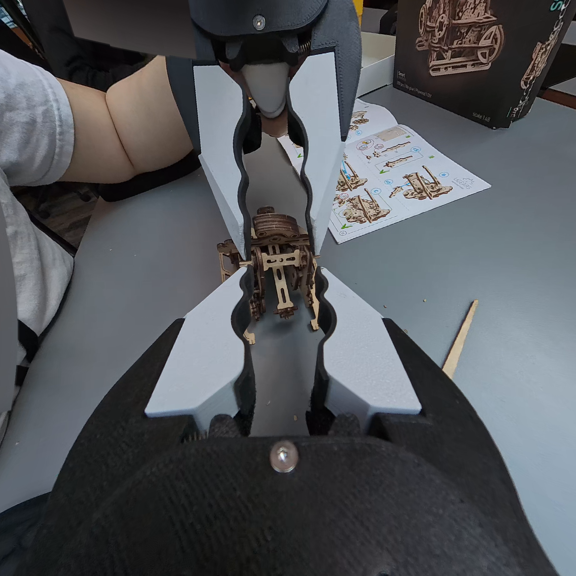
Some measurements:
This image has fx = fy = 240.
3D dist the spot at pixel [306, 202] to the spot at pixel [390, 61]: 28.3 centimeters
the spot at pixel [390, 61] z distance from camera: 35.0 centimeters
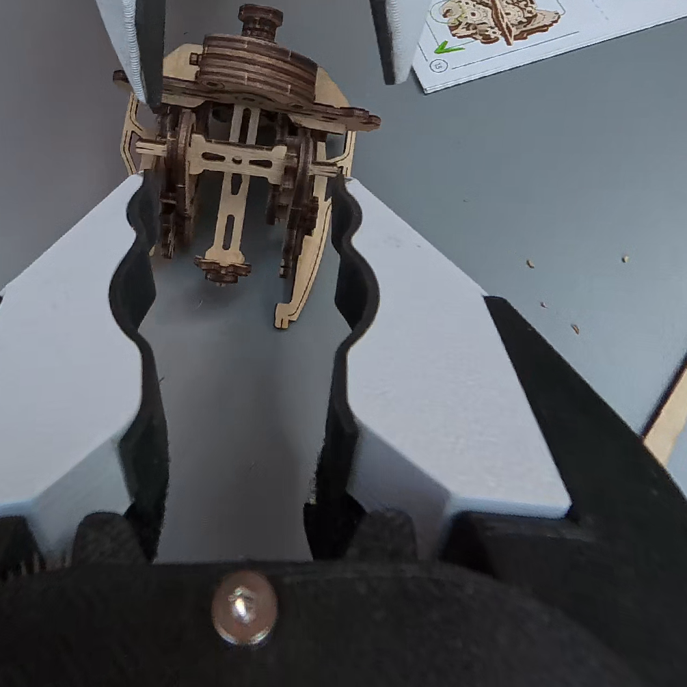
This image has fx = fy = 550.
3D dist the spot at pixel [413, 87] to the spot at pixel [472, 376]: 15.0 centimeters
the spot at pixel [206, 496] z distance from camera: 16.7 centimeters
